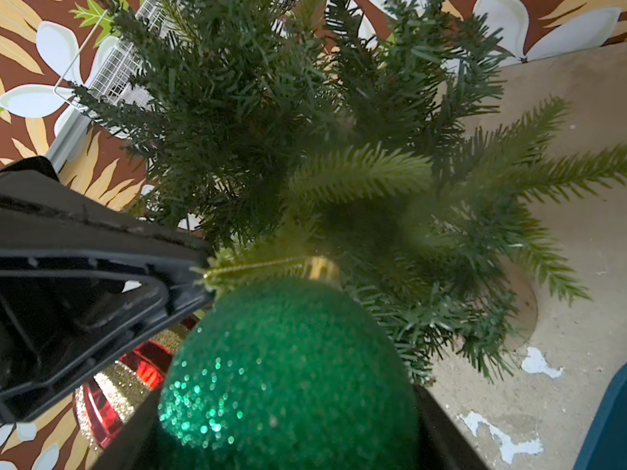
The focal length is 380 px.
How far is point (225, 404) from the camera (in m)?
0.068
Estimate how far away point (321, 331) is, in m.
0.074
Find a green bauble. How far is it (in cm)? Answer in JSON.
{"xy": [286, 402], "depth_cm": 6.6}
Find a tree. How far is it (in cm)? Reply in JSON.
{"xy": [272, 102], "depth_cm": 20.2}
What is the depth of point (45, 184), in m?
0.130
